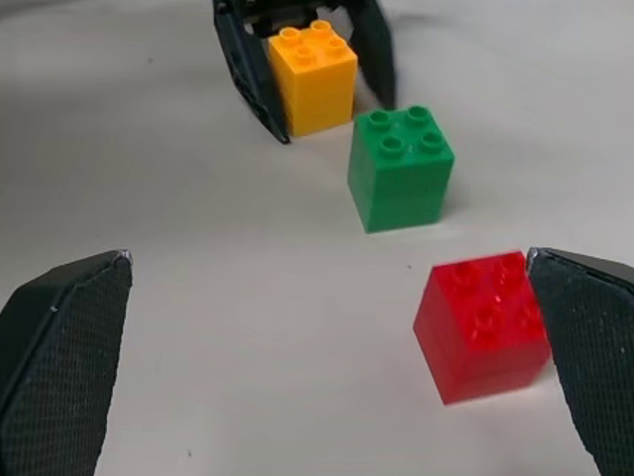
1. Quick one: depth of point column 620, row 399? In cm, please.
The z-distance from the camera to point column 620, row 399 is 8.1 cm.
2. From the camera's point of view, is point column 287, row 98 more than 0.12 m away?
yep
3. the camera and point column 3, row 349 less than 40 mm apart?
nope
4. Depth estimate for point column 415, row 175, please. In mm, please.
From where the picture was taken, point column 415, row 175 is about 197 mm away.
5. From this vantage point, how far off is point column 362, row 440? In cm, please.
From where the picture was taken, point column 362, row 440 is about 16.8 cm away.
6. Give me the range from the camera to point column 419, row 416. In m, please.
Point column 419, row 416 lies at roughly 0.173 m from the camera.
